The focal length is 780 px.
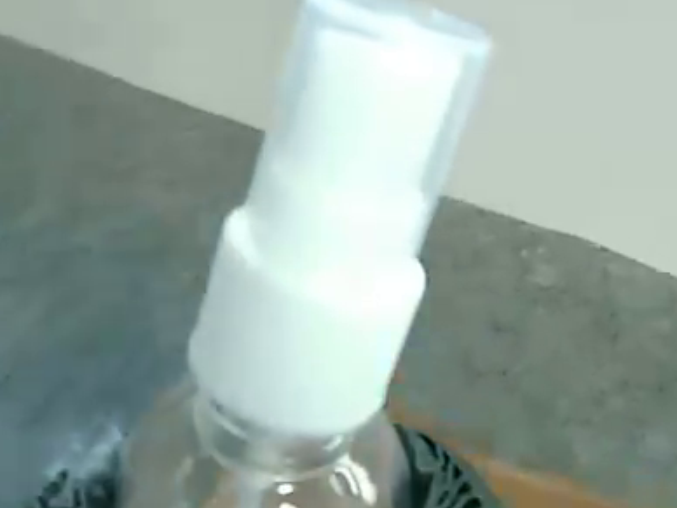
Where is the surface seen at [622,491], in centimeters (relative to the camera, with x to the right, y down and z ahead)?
(10.7, 9.0, 30.1)

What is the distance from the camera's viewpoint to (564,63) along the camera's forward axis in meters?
0.348

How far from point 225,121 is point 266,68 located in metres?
0.041

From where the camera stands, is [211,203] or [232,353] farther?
[211,203]

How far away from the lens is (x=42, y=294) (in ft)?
1.121

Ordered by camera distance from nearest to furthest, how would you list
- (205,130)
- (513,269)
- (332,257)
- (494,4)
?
1. (332,257)
2. (494,4)
3. (513,269)
4. (205,130)

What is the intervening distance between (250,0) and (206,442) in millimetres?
328

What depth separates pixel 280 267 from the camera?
91mm

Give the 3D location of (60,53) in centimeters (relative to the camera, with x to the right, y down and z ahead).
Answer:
(-16.5, -11.9, 46.5)

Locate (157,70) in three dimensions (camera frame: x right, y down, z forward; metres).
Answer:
(-0.101, -0.102, 0.440)

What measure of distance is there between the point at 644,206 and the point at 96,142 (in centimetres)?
27.3

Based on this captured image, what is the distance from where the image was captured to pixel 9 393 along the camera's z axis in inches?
12.05

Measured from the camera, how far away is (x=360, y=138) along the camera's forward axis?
0.090 m

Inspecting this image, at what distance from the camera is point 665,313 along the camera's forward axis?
364 millimetres

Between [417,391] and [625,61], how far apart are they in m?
0.160

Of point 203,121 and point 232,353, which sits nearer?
point 232,353

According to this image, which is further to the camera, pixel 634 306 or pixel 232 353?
pixel 634 306

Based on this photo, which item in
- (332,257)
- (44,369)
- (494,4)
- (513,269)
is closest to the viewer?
(332,257)

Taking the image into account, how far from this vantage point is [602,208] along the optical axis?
0.379 meters

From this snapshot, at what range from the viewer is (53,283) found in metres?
0.346

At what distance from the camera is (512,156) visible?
382mm
